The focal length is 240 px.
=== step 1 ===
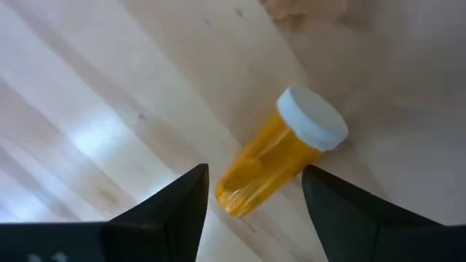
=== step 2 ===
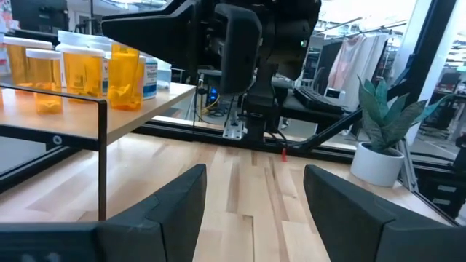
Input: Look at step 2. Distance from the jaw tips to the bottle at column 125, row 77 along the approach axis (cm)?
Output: 19.9 centimetres
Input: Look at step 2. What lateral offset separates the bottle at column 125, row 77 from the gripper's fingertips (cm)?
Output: Left: 14.6 centimetres
